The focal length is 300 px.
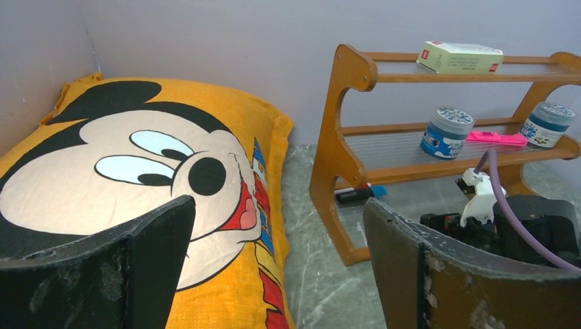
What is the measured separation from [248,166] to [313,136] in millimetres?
399

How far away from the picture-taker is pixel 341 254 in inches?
19.81

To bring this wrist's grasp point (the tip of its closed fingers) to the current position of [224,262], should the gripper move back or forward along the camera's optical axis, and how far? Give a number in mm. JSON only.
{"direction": "forward", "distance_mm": 105}

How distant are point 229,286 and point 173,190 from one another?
10.5 centimetres

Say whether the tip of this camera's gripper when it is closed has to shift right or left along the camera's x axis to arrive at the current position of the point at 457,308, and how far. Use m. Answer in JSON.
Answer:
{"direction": "right", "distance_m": 0.044}

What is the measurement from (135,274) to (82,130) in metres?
0.30

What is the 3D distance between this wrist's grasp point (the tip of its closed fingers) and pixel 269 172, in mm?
385

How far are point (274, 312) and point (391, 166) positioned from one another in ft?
0.99

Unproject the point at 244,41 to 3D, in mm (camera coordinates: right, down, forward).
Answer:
(-96, -264, 623)

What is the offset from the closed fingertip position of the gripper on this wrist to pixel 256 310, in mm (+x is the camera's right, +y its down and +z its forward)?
(-21, 102, 96)

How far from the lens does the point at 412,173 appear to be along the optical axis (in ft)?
1.49

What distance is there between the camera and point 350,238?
539mm

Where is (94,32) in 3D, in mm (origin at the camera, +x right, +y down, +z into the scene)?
(-395, -270, 590)

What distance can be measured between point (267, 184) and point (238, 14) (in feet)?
1.19

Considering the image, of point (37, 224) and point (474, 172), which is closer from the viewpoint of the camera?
point (37, 224)

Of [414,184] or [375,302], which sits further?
[414,184]

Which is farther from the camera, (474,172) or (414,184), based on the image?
(414,184)

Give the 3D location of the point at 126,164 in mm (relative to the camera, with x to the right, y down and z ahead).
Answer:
(-161, -2, 290)

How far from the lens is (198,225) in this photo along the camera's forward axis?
0.27m

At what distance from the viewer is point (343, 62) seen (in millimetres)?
406

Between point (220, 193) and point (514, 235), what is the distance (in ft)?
1.03

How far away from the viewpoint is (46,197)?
0.25 meters

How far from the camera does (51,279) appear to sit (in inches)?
2.38

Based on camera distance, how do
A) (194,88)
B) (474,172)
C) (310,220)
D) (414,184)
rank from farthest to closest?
(414,184), (310,220), (194,88), (474,172)

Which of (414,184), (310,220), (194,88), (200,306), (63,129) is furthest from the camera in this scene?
(414,184)

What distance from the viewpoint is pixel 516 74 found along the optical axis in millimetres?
446

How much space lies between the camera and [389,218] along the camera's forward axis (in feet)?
0.36
